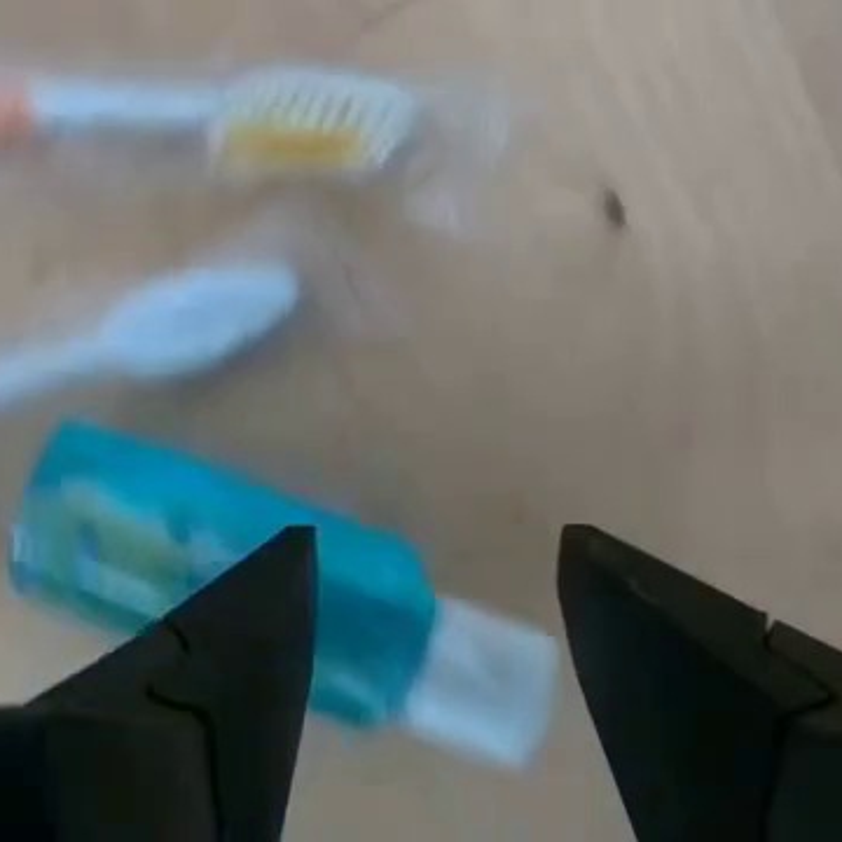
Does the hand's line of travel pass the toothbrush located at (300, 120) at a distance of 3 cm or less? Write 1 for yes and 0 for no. 0
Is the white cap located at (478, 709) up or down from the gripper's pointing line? In the gripper's frame, the vertical direction toward the white cap located at (478, 709) is down.
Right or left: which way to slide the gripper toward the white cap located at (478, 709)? right
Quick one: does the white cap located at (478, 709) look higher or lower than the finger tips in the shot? The white cap located at (478, 709) is lower in the shot.
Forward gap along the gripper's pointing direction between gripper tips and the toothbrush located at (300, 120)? 5 cm from the fingertips.
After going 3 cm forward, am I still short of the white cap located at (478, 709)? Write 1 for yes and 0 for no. 0
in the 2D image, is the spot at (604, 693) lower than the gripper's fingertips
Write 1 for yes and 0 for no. 1.
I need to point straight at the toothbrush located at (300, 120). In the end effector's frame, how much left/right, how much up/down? Go 2 cm to the left and 6 cm up.
